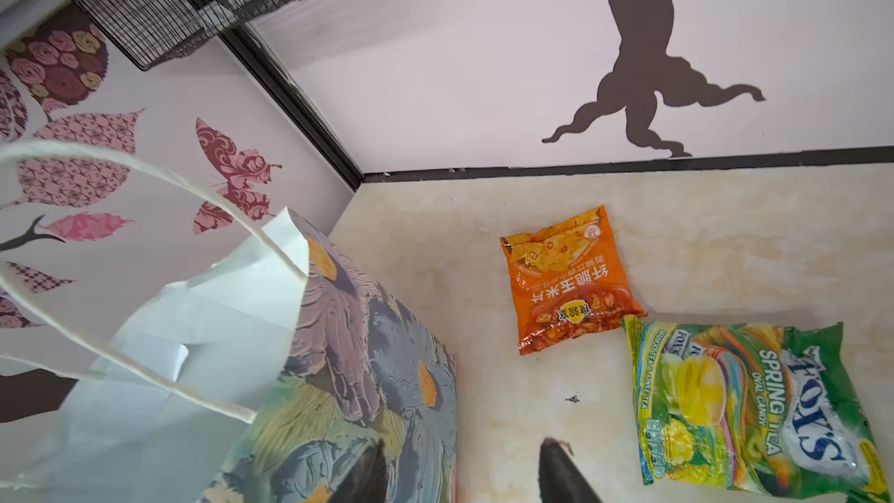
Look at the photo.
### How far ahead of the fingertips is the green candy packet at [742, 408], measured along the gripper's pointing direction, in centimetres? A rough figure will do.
around 11 centimetres

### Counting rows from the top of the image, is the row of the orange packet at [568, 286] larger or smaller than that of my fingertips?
smaller

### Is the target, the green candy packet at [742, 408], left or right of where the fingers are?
right

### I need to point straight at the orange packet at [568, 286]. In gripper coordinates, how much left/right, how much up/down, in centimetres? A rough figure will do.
13 centimetres right, then 10 centimetres down

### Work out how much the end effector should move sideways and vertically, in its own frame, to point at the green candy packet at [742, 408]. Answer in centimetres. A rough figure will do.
21 centimetres right, then 11 centimetres down

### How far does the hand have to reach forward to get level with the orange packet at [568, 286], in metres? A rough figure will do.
around 0.26 metres

